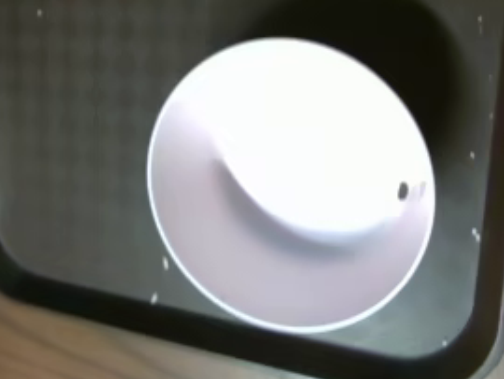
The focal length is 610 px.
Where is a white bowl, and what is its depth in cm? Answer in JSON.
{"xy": [292, 180], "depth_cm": 28.8}
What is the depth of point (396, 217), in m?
0.27
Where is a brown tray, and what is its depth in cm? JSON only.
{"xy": [75, 55], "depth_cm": 32.3}
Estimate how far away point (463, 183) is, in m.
0.26
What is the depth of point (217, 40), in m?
0.29
